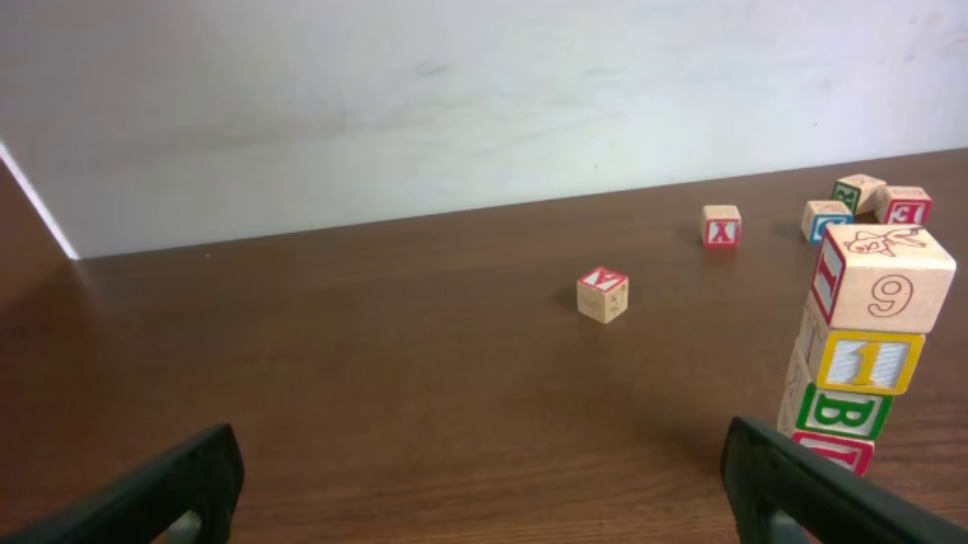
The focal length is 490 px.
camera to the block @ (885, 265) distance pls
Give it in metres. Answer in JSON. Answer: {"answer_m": 0.162}
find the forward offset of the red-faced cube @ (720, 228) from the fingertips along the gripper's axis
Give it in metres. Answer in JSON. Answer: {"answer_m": 0.366}
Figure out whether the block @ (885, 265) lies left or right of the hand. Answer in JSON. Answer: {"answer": "right"}
